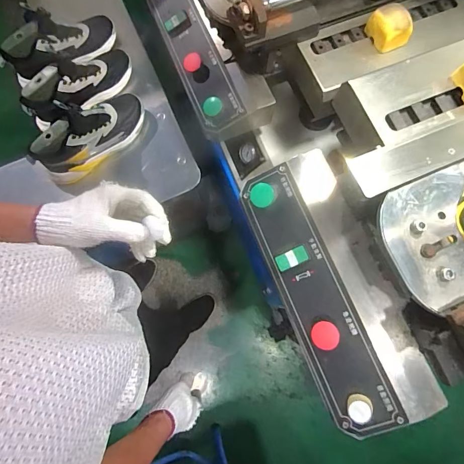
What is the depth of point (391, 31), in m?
0.605
